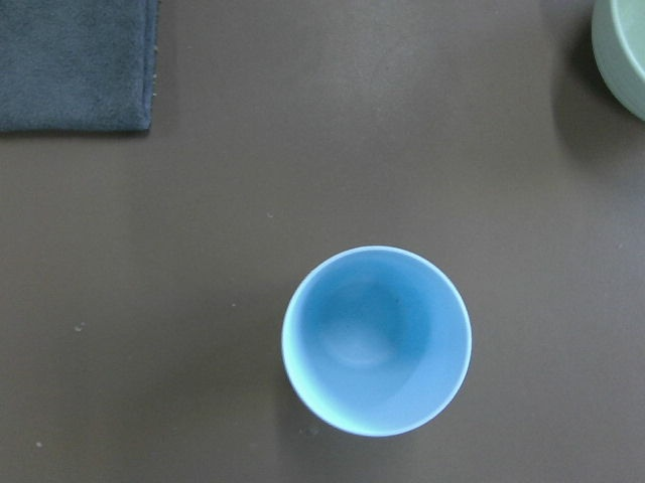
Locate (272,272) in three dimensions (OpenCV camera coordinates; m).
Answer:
(-0.030, 0.019, 0.276)

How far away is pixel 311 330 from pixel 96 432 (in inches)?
5.48

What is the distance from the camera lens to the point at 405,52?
0.287 metres

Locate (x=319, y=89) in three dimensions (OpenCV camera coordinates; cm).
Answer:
(-0.2, -9.3, 28.5)

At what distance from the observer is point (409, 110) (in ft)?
0.931

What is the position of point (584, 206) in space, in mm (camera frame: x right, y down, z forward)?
(155, -20, 278)

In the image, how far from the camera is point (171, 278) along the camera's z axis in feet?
0.905

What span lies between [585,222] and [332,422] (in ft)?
0.641

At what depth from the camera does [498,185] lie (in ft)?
0.917

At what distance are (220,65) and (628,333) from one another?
291mm

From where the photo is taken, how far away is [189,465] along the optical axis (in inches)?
10.51

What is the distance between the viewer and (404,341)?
0.264m

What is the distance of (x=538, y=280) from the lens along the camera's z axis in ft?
0.901

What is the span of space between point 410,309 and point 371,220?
0.187ft

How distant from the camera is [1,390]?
0.889 ft

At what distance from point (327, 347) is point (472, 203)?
0.397 feet

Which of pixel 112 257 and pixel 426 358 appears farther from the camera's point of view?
pixel 112 257

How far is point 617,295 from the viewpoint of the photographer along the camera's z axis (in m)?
0.273

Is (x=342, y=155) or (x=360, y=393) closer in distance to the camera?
(x=360, y=393)

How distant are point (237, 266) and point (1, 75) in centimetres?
18.1

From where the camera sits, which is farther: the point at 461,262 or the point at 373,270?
the point at 461,262
